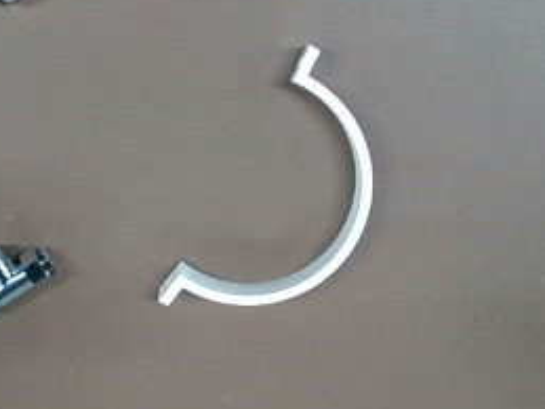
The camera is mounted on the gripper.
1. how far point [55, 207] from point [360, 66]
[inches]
8.8 inches
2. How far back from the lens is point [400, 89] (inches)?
21.5 inches
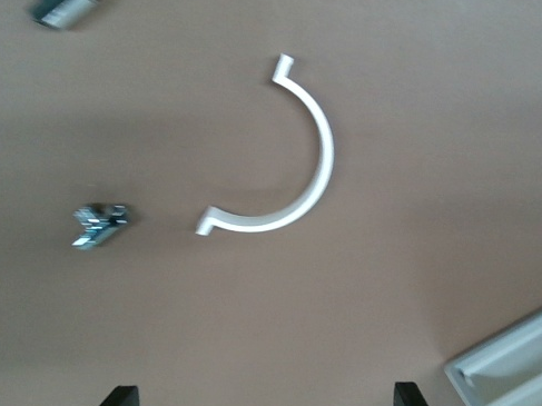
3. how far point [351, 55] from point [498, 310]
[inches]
14.2 inches
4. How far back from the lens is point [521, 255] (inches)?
19.3 inches
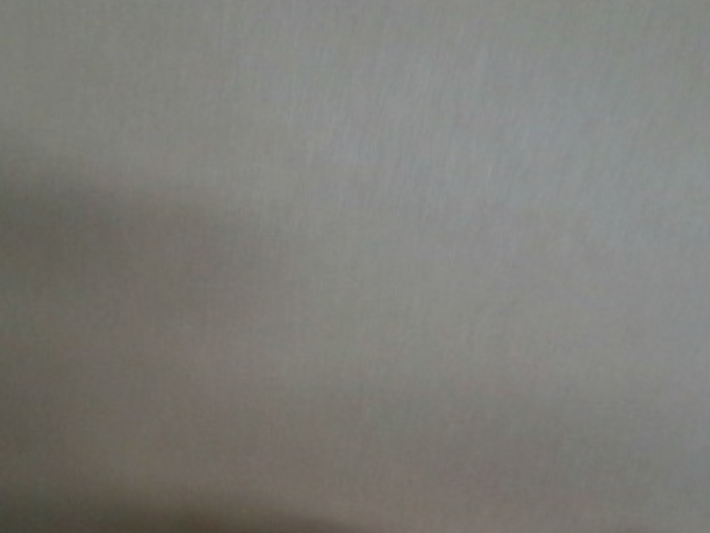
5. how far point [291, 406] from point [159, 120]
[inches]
2.6 inches
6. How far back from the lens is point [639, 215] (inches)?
7.5 inches
